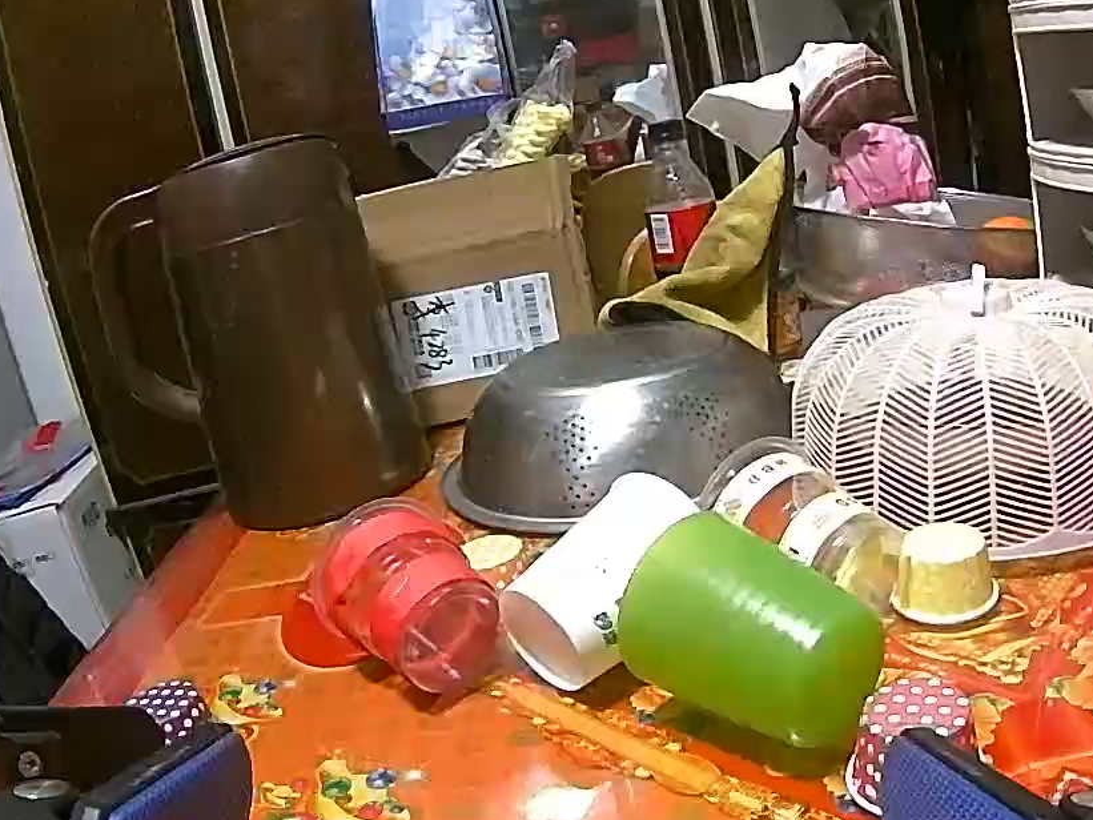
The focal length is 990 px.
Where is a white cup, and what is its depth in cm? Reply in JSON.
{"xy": [587, 574], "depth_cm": 40.0}
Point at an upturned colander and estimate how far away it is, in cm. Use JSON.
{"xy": [613, 422], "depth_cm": 57.8}
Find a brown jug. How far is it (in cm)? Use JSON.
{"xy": [281, 329], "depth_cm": 63.3}
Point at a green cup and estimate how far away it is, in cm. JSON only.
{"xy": [746, 628], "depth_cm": 34.0}
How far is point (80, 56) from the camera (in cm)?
110.9
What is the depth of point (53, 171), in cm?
116.3
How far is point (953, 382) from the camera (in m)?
0.430
